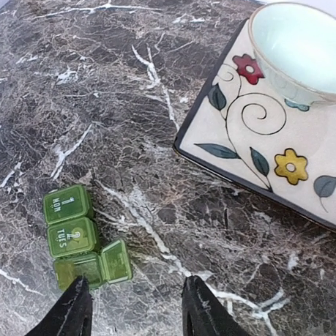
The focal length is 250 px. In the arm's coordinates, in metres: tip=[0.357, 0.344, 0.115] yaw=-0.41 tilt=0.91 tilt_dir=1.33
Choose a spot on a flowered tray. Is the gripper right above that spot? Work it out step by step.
Flowered tray: at (320, 197)
Going straight down, the gripper lands at: (166, 280)
Error right in the image: about 0.134 m
Error up in the image: about 0.051 m
Image right, in the arm's axes = (cos(yaw), sin(yaw)) = (cos(-0.41), sin(-0.41)) = (0.917, -0.399)
Image up, in the arm's axes = (-sin(yaw), cos(yaw)) = (0.399, 0.917)
Move = error right * image right + error up * image up = 0.134 * (0.917, -0.399) + 0.051 * (0.399, 0.917) = (0.143, -0.007) m
Target = tip + move = (0.357, 0.344) + (0.143, -0.007) = (0.500, 0.337) m
Distance to move = sqrt(0.143^2 + (-0.007)^2) = 0.143 m
Lined up (within 0.02 m)? 0.143 >= 0.02, so no
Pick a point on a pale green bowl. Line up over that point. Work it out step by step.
Pale green bowl: at (312, 54)
Going straight down, the gripper lands at: (166, 280)
Error right in the image: about 0.164 m
Error up in the image: about 0.182 m
Image right, in the arm's axes = (cos(yaw), sin(yaw)) = (cos(-0.41), sin(-0.41)) = (0.917, -0.399)
Image up, in the arm's axes = (-sin(yaw), cos(yaw)) = (0.399, 0.917)
Move = error right * image right + error up * image up = 0.164 * (0.917, -0.399) + 0.182 * (0.399, 0.917) = (0.223, 0.101) m
Target = tip + move = (0.357, 0.344) + (0.223, 0.101) = (0.580, 0.445) m
Distance to move = sqrt(0.223^2 + 0.101^2) = 0.245 m
Lined up to begin with (within 0.02 m)? 0.245 >= 0.02, so no
